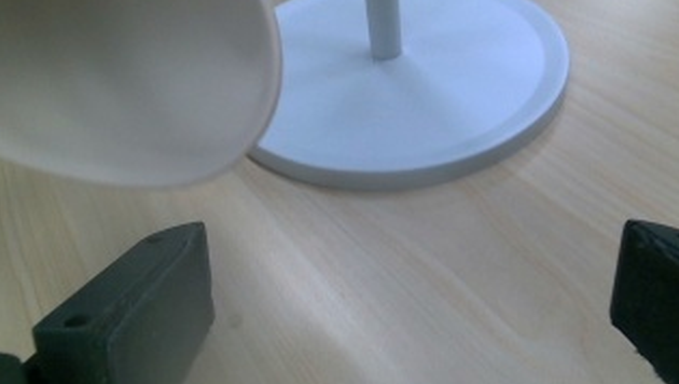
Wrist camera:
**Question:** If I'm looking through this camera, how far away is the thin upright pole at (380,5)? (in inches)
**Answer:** About 10.2 inches

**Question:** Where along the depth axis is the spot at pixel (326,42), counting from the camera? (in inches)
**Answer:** About 12.0 inches

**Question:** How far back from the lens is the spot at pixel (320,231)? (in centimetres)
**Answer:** About 21.2 centimetres

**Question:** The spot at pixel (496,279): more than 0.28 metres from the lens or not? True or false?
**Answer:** False

